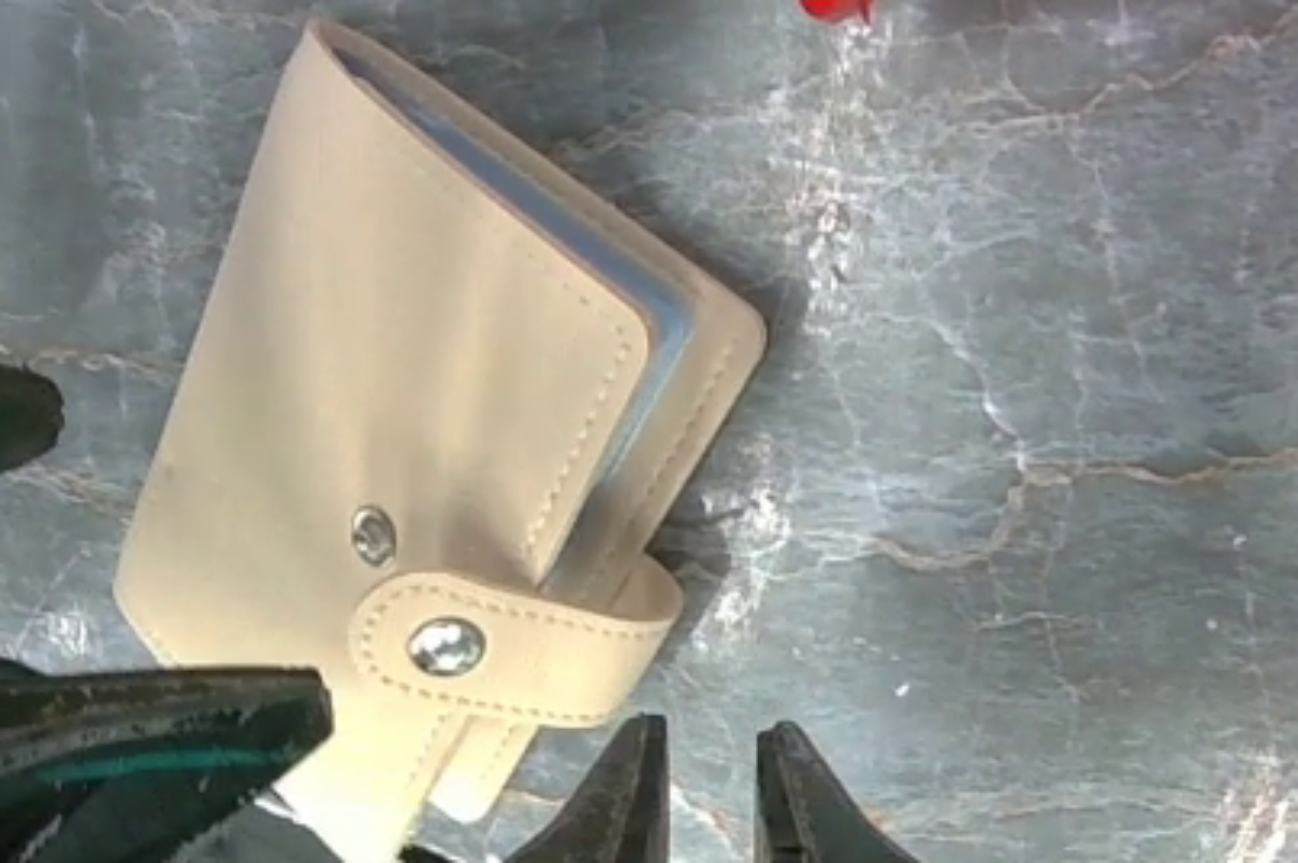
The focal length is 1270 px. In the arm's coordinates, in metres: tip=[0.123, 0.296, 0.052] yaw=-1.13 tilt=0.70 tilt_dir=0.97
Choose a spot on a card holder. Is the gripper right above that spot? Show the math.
Card holder: pixel (413, 487)
Spot straight below the gripper: (820, 643)
Gap right in the image ≈ -0.049 m
Gap up in the image ≈ 0.025 m
Image right, in the arm's axes = (cos(yaw), sin(yaw)) = (cos(-1.13), sin(-1.13)) = (0.427, -0.904)
Image up, in the arm's axes = (-sin(yaw), cos(yaw)) = (0.904, 0.427)
Move = gap right × image right + gap up × image up = -0.049 × (0.427, -0.904) + 0.025 × (0.904, 0.427) = (0.002, 0.055) m
New position = tip + move = (0.123, 0.296) + (0.002, 0.055) = (0.125, 0.351) m
Length of the move = √(0.002² + 0.055²) = 0.055 m
Lined up (within 0.02 m)? 0.055 ≥ 0.02, so no
